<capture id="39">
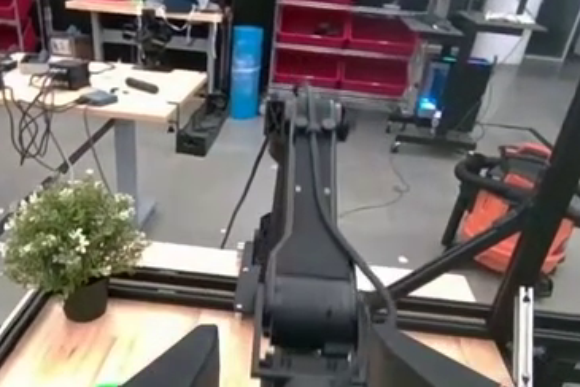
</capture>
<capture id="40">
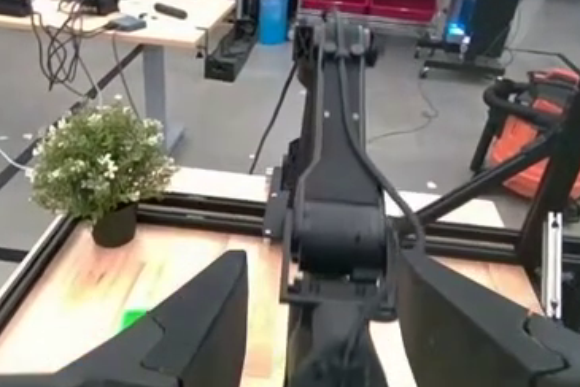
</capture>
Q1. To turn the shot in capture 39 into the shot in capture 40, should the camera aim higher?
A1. no

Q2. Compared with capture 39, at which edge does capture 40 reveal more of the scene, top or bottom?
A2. bottom

